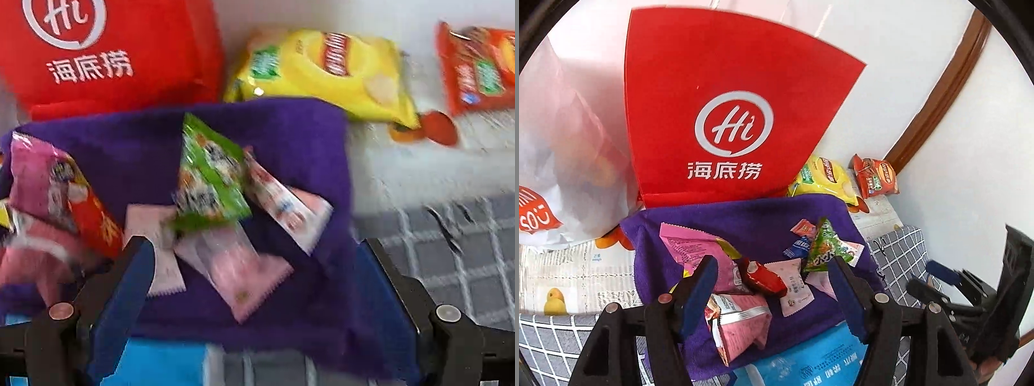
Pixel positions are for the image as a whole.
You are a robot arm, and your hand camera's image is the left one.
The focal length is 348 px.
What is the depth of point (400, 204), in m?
0.274
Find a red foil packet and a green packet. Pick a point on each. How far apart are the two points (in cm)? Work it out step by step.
Red foil packet: at (94, 220), depth ≈ 24.1 cm
Green packet: at (209, 175), depth ≈ 22.8 cm
Gap across the image ≈ 10.0 cm
Depth gap = 24.1 - 22.8 = 1.3 cm
Total distance = √(gap across the image² + depth gap²) = √(10.0² + 1.3²) = 10.1 cm
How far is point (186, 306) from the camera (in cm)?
23.2
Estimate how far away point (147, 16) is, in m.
0.254
